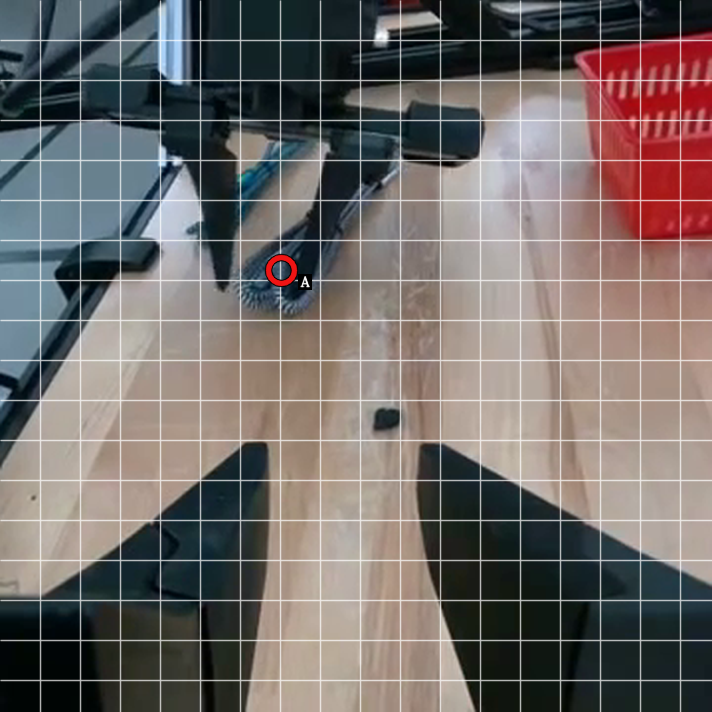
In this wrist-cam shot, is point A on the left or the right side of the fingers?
Left, I think.
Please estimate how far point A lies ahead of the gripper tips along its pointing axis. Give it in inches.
Close to 8.8 inches.
